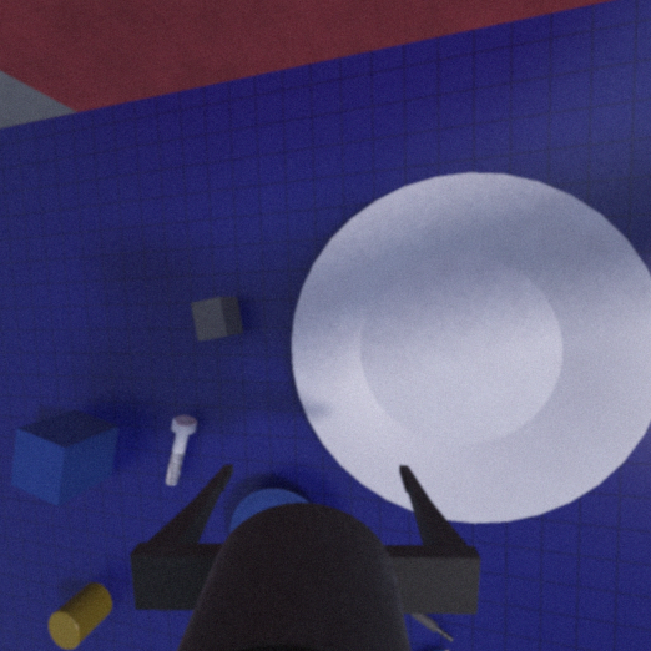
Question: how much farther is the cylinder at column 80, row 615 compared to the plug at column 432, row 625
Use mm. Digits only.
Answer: 62

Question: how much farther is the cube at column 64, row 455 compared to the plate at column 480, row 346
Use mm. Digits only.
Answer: 44

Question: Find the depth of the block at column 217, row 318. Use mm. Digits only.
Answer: 266

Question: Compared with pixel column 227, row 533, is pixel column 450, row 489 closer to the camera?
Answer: Yes

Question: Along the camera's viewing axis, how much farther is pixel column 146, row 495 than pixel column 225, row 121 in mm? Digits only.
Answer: 47

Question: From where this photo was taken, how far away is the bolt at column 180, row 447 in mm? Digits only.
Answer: 298

